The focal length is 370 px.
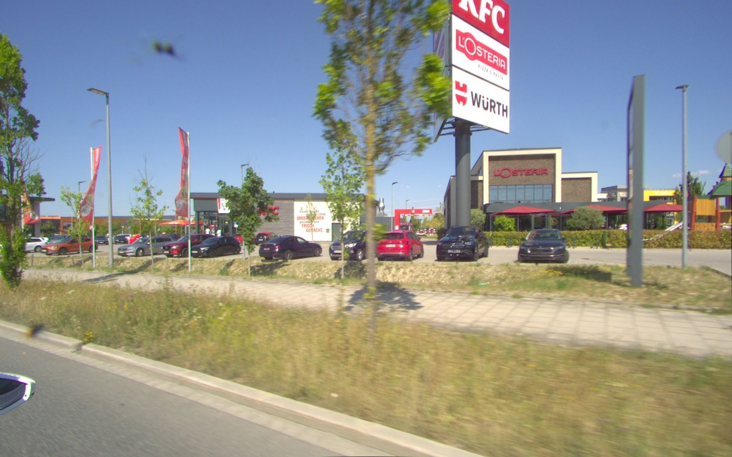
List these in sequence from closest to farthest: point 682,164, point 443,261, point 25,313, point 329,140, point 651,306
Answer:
point 329,140, point 651,306, point 25,313, point 682,164, point 443,261

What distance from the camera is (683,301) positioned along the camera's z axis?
6.83 meters

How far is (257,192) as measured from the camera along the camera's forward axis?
17400 millimetres

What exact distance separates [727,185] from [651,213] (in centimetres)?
971

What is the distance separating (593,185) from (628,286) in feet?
118

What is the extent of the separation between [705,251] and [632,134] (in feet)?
60.7

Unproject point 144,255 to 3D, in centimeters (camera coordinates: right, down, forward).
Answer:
(-1760, 154, 2964)

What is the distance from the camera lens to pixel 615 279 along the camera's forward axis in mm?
9596

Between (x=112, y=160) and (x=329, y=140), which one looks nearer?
(x=329, y=140)

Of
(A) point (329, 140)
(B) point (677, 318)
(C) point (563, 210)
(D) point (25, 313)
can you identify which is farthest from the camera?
(C) point (563, 210)

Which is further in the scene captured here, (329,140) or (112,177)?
(112,177)

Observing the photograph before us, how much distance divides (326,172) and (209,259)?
1403 cm

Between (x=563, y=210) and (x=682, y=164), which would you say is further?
(x=563, y=210)

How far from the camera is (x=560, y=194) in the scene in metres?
39.5

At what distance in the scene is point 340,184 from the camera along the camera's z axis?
596 inches

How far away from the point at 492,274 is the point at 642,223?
23.1 feet

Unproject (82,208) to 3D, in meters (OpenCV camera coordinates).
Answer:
(-15.41, -1.42, 20.35)

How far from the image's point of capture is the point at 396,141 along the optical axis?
14.4ft

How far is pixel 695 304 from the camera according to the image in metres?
6.50

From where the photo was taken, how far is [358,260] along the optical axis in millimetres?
20716

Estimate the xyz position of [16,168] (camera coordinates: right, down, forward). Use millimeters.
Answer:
(-9478, -1749, 10147)

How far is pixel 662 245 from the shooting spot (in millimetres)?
22880

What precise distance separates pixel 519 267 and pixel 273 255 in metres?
13.7
